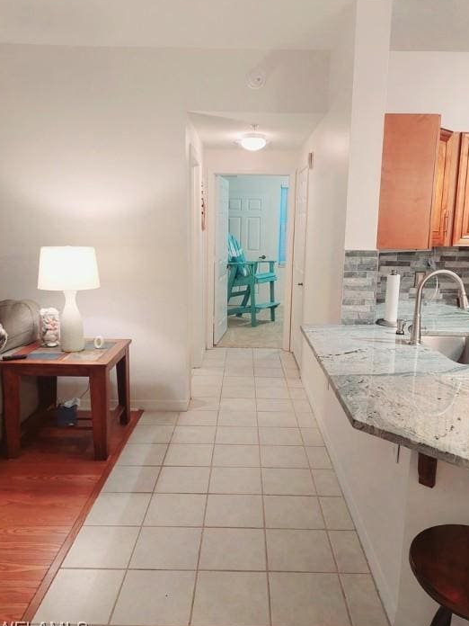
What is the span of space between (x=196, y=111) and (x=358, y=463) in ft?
7.94

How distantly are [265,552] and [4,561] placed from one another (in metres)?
1.08

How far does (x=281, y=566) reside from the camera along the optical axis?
180 centimetres

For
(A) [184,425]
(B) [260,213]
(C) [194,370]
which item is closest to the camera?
(A) [184,425]

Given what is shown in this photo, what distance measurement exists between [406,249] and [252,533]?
1.66m

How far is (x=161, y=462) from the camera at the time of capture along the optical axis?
8.45 feet

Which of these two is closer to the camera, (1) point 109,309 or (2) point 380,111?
(2) point 380,111

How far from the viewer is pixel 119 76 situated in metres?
2.86

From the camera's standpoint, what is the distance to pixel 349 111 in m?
2.25

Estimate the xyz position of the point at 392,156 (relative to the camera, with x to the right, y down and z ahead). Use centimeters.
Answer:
(85, -85, 232)

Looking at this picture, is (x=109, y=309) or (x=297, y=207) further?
(x=297, y=207)

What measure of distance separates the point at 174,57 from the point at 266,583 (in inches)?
119

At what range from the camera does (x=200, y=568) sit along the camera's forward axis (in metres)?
1.78

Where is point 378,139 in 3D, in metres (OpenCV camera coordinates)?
(0.75, -0.90, 2.24)

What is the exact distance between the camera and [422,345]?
2.06 meters

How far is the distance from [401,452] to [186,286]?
206 cm

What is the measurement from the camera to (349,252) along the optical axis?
7.65ft

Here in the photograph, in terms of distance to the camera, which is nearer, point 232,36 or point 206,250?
point 232,36

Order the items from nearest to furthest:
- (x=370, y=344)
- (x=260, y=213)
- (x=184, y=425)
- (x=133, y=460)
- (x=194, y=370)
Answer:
1. (x=370, y=344)
2. (x=133, y=460)
3. (x=184, y=425)
4. (x=194, y=370)
5. (x=260, y=213)

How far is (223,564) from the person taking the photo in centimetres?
181

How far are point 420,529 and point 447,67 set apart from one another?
2.72m

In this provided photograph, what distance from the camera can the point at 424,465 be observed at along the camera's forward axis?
1.36 metres

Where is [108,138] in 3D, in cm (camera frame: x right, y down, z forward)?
(-86, -119, 293)
